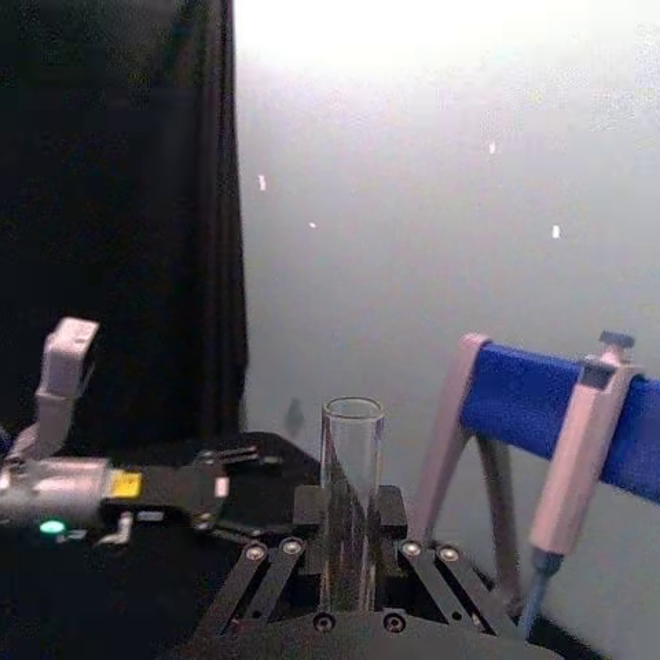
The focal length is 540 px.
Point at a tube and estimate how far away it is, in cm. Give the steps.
Pixel: (351, 420)
Edge pixels: (325, 504), (376, 505)
Span in pixels = sqrt((376 - 325)^2 + (505 - 504)^2) = 51 px
True span: about 1.3 cm
Distance = focal length * true span / span in pixels = 540 * 1.3 / 51 = 13.8 cm
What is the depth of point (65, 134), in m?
0.931
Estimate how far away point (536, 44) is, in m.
0.485
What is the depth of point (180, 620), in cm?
49.0
